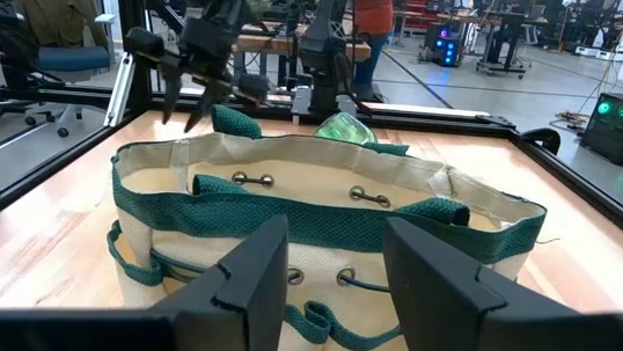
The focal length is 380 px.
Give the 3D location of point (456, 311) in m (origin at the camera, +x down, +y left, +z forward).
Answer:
(0.024, -0.025, 0.067)

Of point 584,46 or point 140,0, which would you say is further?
point 584,46

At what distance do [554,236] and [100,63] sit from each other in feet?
9.612

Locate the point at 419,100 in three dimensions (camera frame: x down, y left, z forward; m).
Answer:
(-0.691, -0.993, 3.471)

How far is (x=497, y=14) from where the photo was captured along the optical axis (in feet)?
15.349

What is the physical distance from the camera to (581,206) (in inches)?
19.68

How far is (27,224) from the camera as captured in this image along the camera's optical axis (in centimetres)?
37.4

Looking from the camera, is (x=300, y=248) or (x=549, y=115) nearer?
(x=300, y=248)

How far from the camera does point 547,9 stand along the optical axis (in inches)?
180.08

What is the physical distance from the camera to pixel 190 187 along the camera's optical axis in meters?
0.216

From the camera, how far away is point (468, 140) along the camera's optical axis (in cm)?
70.7

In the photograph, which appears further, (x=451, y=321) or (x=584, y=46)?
(x=584, y=46)

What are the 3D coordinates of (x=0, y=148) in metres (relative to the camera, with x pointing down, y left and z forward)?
(-0.168, 1.975, 2.334)

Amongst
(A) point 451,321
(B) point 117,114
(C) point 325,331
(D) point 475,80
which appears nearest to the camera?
(A) point 451,321

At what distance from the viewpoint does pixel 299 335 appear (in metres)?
0.168

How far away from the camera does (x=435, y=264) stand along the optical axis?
7.5 centimetres

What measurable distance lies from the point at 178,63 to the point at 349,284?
40.2 centimetres

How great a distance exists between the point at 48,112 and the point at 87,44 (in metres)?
0.640

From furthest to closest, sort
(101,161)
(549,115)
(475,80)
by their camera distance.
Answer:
(475,80) > (549,115) > (101,161)

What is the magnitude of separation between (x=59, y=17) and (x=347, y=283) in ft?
10.413

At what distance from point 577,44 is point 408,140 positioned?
5.235 metres

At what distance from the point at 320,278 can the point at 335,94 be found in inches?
23.21

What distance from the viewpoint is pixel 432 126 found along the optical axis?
0.735m
